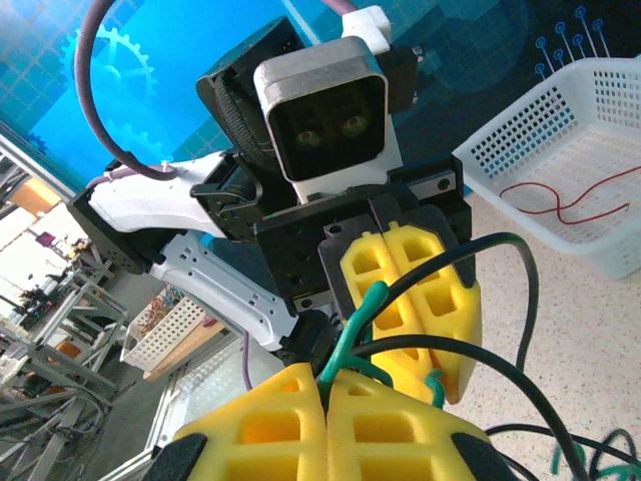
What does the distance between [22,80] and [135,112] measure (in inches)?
7.28

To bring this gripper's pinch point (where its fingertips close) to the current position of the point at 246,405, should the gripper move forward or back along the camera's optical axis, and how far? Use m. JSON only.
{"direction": "back", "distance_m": 0.020}

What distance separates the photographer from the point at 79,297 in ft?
11.661

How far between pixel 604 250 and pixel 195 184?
382mm

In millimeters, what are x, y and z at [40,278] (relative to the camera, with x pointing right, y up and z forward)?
(-2872, -342, 3960)

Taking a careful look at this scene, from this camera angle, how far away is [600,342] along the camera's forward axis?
1.352 feet

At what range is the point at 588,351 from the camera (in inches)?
16.30

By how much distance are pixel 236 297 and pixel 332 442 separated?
461 millimetres

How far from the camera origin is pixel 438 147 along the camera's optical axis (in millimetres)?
768

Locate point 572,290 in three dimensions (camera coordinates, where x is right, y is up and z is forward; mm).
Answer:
(305, -55, 473)

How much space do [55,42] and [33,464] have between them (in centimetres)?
348.8

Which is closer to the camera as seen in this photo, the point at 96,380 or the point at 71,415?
the point at 71,415

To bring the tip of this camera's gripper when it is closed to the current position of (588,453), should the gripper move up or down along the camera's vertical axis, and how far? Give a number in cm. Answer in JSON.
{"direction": "down", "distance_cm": 15.6}

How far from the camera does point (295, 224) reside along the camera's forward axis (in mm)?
170

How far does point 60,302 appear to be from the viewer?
3727 millimetres

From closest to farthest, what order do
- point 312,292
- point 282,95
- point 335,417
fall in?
point 335,417, point 282,95, point 312,292

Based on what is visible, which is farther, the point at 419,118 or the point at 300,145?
the point at 419,118

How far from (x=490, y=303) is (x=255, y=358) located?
1.639 ft

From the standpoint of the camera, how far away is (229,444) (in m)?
0.061

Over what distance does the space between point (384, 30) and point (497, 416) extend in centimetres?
42.4

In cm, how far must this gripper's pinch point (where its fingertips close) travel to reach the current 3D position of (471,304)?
6.7

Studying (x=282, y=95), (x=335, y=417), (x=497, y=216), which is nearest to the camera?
(x=335, y=417)

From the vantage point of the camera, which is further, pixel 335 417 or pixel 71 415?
pixel 71 415

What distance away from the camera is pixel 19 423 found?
3.014m

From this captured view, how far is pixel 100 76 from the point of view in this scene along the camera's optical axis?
663 mm

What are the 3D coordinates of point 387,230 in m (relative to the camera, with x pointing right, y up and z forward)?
(0.026, 0.005, 0.156)

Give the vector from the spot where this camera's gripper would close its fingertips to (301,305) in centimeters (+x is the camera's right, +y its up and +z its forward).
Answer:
(-1.1, 0.4, 10.5)
